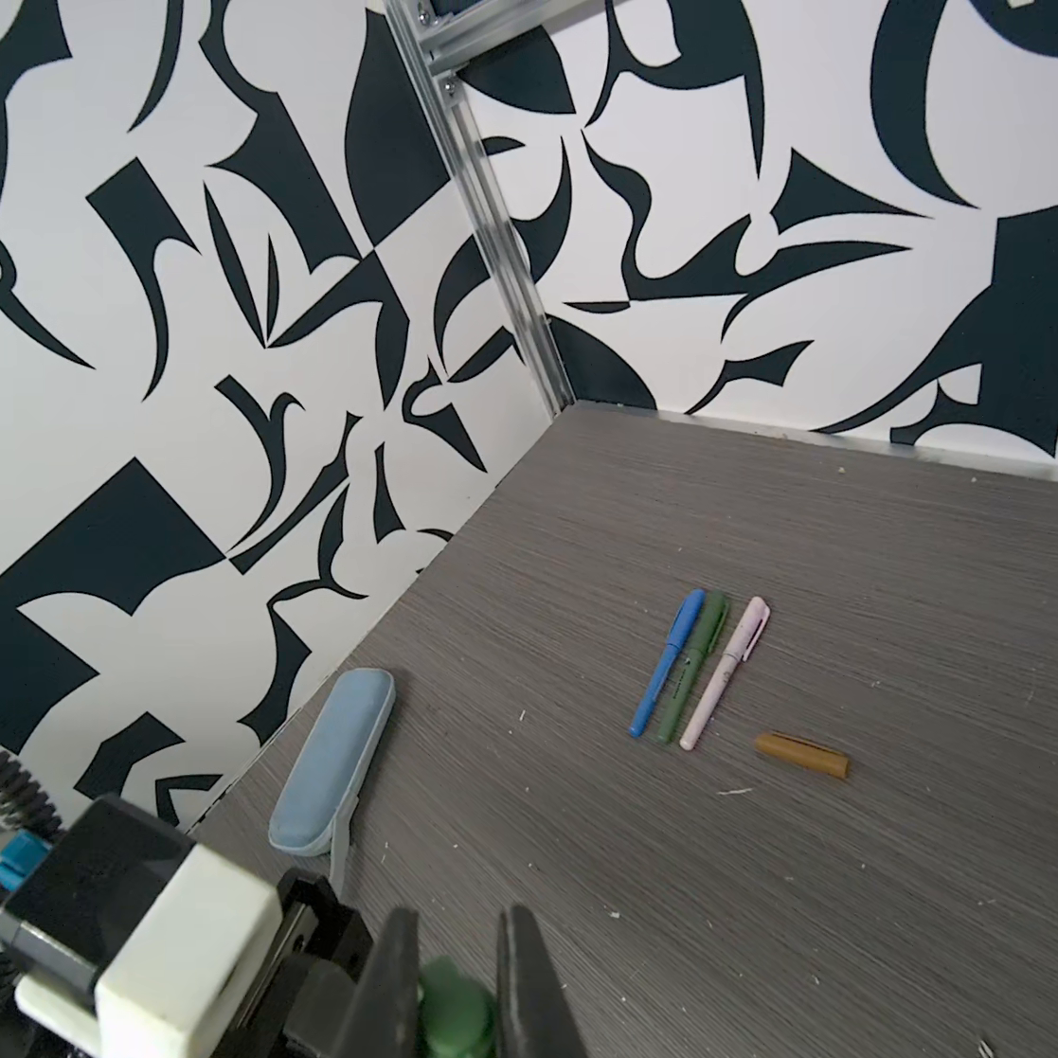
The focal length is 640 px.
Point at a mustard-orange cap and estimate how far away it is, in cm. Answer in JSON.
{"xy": [802, 756], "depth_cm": 43.7}
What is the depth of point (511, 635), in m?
0.645
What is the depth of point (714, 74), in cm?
50.2
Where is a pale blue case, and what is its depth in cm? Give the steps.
Location: (331, 768)
Edges: (294, 763), (364, 782)
Span in pixels = sqrt((364 - 294)^2 + (782 - 763)^2) = 73 px
True span: about 7.2 cm
Depth = focal length * true span / span in pixels = 640 * 7.2 / 73 = 63.1 cm
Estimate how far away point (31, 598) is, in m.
0.589
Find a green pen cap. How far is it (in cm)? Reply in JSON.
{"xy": [454, 1033], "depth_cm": 7.6}
